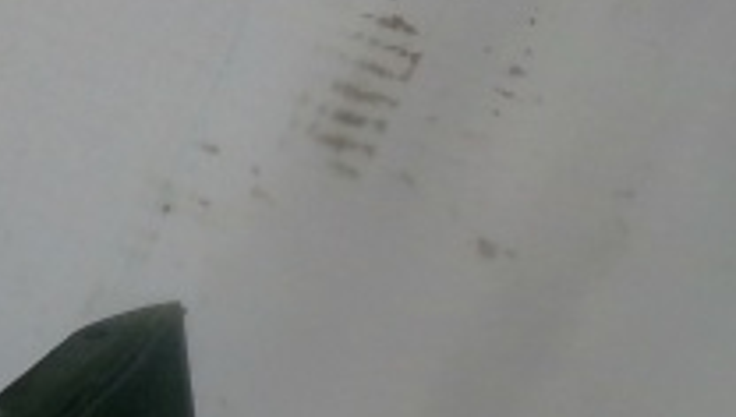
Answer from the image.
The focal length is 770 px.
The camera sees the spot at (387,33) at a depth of 33.5 cm.
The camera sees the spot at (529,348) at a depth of 29.7 cm.
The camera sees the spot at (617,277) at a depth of 29.7 cm.
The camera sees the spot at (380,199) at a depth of 32.1 cm.
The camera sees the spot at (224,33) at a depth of 35.0 cm.
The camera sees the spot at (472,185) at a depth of 31.5 cm.
